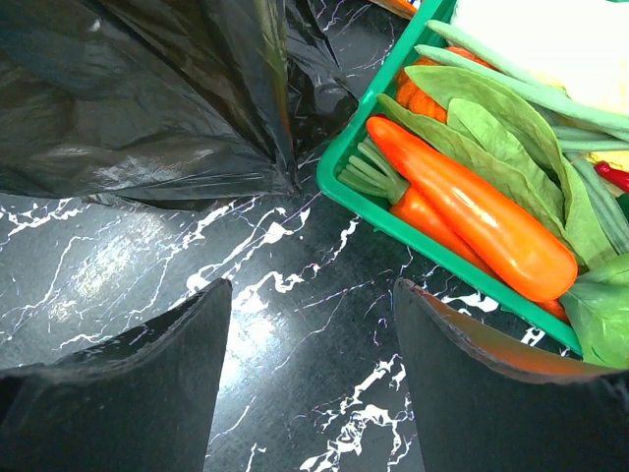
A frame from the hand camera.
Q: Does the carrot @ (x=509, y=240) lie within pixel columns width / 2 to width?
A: yes
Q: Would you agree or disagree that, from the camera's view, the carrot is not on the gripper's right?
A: disagree
